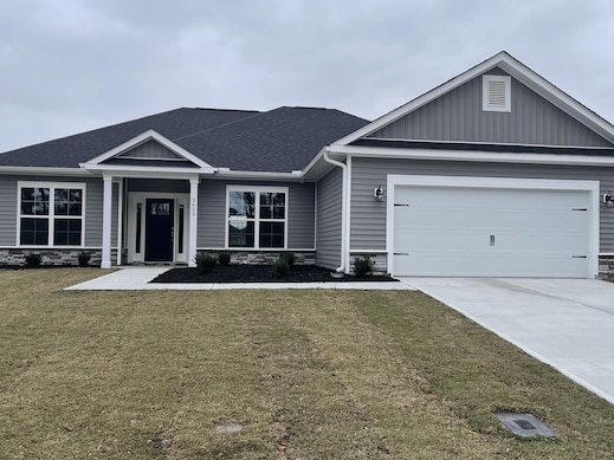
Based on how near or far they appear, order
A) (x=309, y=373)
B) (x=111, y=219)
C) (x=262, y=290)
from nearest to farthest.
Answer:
1. (x=309, y=373)
2. (x=262, y=290)
3. (x=111, y=219)

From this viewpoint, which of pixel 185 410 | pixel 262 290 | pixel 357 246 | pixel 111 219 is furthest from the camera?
pixel 111 219

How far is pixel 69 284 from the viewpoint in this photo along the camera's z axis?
1037 centimetres

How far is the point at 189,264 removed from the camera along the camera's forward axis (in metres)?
14.4

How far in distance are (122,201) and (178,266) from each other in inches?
102

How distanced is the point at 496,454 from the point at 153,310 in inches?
216

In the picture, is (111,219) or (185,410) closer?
(185,410)

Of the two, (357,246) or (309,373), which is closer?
(309,373)

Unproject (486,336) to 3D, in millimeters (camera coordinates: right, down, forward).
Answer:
(2189, 1296, 6435)

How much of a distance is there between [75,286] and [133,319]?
3.25m

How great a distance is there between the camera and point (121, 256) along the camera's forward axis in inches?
617

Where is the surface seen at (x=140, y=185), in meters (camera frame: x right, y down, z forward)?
(-5.07, -1.37, 16.35)

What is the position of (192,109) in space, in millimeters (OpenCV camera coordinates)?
(-4523, -4762, 21123)

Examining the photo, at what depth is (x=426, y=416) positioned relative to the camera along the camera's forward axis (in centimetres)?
408

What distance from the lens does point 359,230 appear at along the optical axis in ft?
38.1

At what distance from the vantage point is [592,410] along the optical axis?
430 cm

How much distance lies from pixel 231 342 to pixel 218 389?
1466mm

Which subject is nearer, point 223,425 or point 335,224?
point 223,425

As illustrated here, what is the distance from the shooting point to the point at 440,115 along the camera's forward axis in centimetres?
1207

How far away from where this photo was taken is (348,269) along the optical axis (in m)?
11.5

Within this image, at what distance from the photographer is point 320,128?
19.1m

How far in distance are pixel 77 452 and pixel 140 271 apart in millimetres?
9984

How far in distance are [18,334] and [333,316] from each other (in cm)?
392
